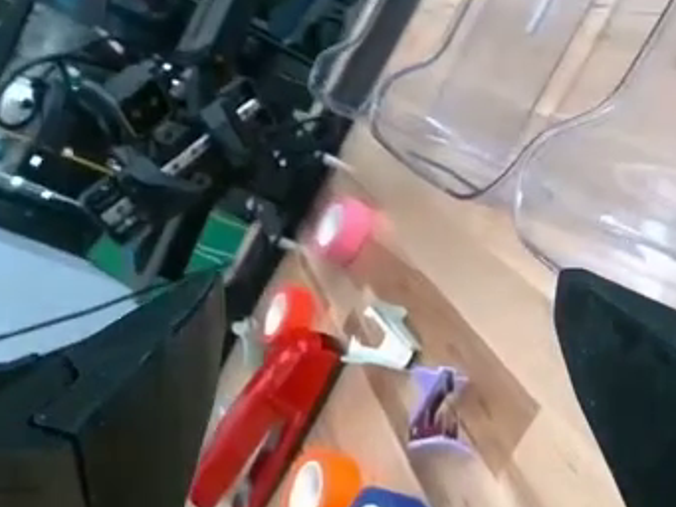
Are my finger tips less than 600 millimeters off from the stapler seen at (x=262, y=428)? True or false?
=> true
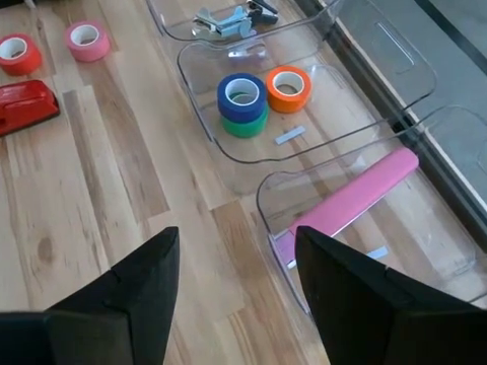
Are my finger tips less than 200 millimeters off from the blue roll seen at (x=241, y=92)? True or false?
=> false
